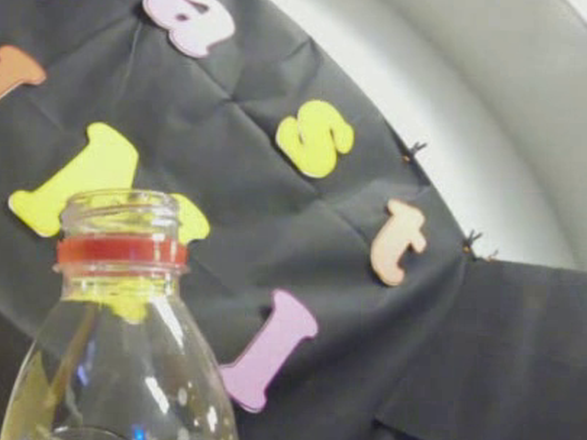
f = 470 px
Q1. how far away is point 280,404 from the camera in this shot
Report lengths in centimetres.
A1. It's 103.0 cm away.

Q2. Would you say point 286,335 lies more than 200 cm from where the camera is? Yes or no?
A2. no

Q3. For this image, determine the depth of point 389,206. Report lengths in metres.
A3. 1.391 m.

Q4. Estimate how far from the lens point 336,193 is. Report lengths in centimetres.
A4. About 127.0 cm.

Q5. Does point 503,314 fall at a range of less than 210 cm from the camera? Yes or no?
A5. yes

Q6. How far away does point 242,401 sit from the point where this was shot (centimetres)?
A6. 96.2 cm.

